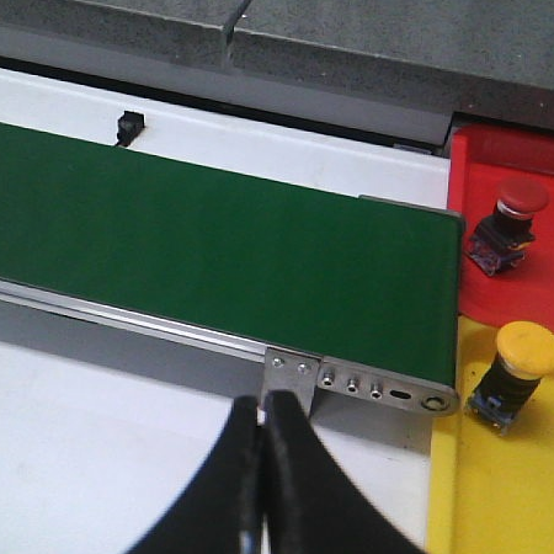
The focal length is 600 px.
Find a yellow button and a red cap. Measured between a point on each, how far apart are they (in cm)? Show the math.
Yellow button: at (531, 351), depth ≈ 35.3 cm
Red cap: at (523, 195), depth ≈ 44.8 cm
Offset in the image plane ≈ 10.9 cm
Depth offset = 44.8 − 35.3 = 9.5 cm
Straight-line distance = √(offset in the image plane² + depth offset²) = √(10.9² + 9.5²) = 14.5 cm
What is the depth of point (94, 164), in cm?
45.9
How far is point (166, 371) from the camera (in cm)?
42.3
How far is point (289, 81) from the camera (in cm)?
59.2
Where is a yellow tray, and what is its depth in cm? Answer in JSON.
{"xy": [548, 505], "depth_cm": 36.8}
